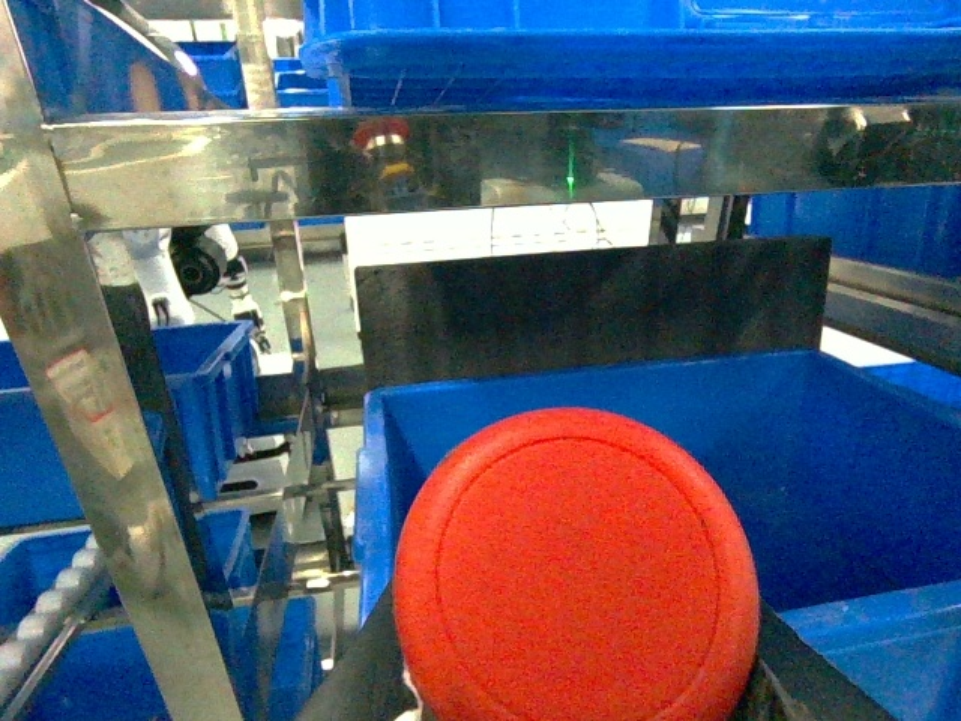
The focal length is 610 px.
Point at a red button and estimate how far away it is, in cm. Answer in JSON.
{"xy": [578, 571], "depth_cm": 6.4}
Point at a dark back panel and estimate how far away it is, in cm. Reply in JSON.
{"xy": [601, 308], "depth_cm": 57.9}
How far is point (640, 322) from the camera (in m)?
0.591
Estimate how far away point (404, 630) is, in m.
0.062
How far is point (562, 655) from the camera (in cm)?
6.2
